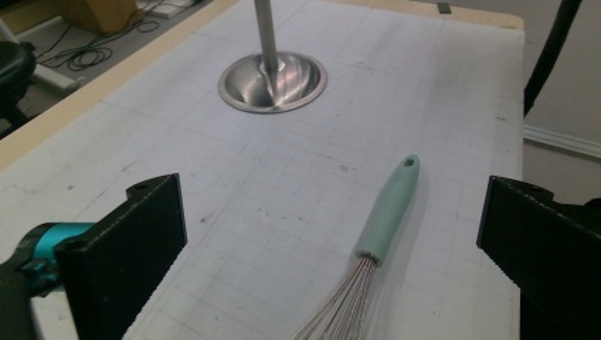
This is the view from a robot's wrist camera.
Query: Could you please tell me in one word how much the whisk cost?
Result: Unknown
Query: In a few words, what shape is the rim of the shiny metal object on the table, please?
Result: Round, like a circle
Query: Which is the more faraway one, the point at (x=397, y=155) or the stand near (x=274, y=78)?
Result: the stand near (x=274, y=78)
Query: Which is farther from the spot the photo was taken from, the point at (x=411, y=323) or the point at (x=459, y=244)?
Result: the point at (x=459, y=244)
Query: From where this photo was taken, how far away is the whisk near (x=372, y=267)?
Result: 23 centimetres
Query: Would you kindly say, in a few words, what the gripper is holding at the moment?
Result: Nothing at all
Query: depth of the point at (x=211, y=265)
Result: 26 centimetres
